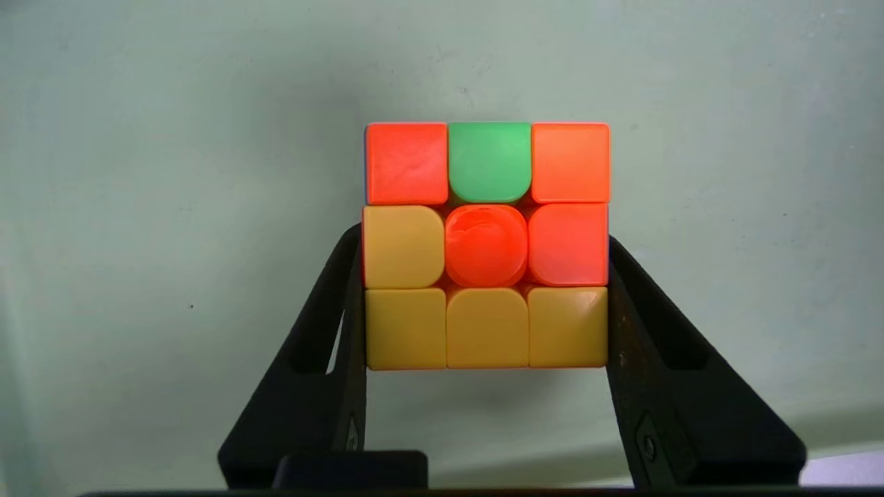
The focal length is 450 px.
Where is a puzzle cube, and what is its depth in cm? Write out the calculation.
Location: (487, 246)
Endpoints: (486, 204), (486, 287)
Size in pixels = 287 − 204 = 83 px
Actual size ≈ 2.1 cm
Depth = focal length × actual size / size in pixels = 450 × 2.1 / 83 = 11.4 cm
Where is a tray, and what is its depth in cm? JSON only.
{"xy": [172, 208], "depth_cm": 17.6}
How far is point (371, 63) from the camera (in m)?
0.163
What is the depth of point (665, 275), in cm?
14.8
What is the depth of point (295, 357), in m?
0.087
